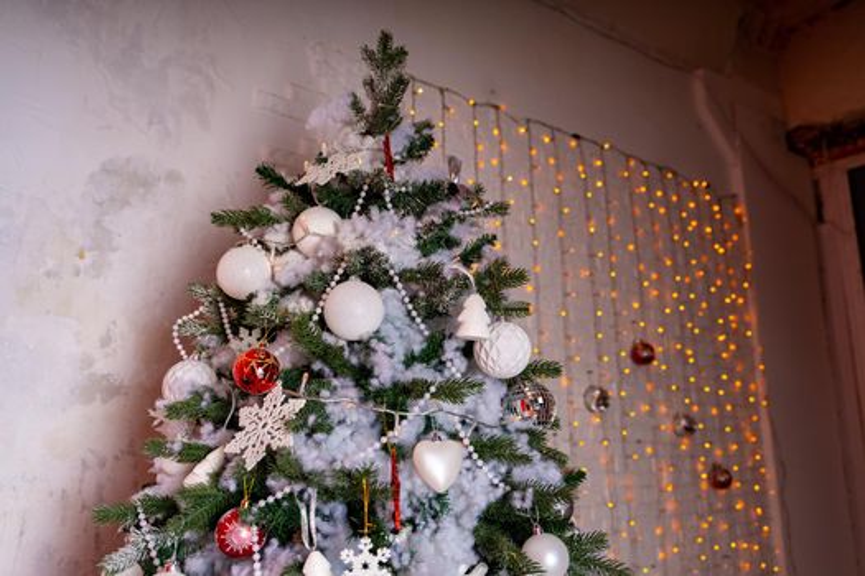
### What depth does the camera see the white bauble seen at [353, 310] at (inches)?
That's 55.9 inches.

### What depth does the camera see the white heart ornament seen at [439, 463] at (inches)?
That's 53.6 inches.

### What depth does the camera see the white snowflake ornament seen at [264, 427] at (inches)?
That's 55.3 inches.

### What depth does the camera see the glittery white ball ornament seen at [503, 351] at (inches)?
That's 58.0 inches.

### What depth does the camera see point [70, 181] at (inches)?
That's 73.2 inches.

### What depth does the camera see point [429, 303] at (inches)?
That's 59.1 inches.

